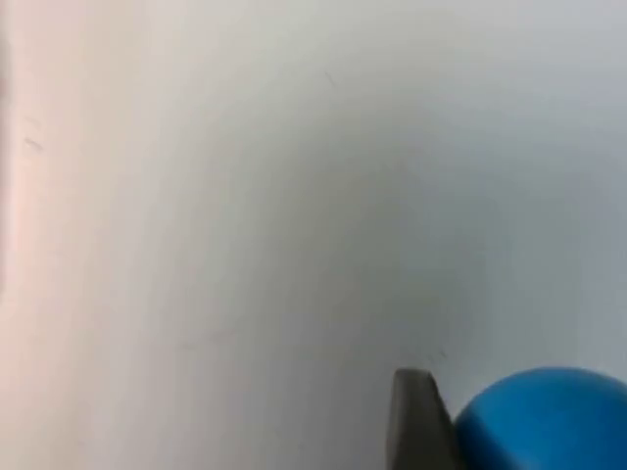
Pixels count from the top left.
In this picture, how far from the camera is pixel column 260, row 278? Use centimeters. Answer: 24.7 centimeters, roughly.
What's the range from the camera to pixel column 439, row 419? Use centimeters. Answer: 9.5 centimeters from the camera.
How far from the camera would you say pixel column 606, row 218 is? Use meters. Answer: Roughly 0.234 meters from the viewpoint.
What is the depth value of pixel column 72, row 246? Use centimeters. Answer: Roughly 25.5 centimeters from the viewpoint.
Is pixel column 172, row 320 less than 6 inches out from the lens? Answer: No.
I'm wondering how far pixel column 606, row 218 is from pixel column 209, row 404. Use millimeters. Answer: Around 175 millimeters, point to point.
